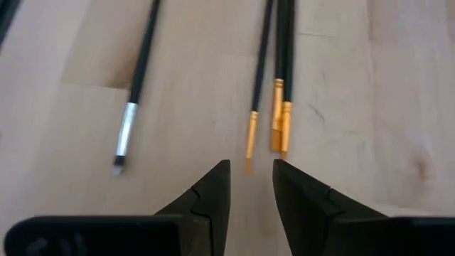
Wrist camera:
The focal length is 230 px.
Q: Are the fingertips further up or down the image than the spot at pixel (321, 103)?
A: down
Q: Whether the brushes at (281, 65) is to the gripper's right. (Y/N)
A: Y
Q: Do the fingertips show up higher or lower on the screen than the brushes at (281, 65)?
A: lower
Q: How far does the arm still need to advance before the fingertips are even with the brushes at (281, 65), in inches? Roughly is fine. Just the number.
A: 2
